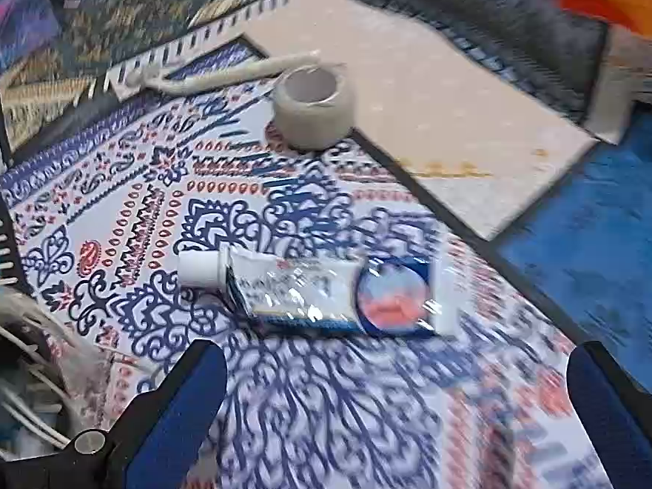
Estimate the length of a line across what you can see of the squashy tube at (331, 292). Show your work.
Real size ≈ 10.3 cm
Edge pixels: (185, 291), (453, 294)
Apparent size = √((453 - 185)² + (294 - 291)²) = 268 px
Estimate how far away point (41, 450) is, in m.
0.12
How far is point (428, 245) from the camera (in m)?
0.18
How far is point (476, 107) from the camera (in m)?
0.23
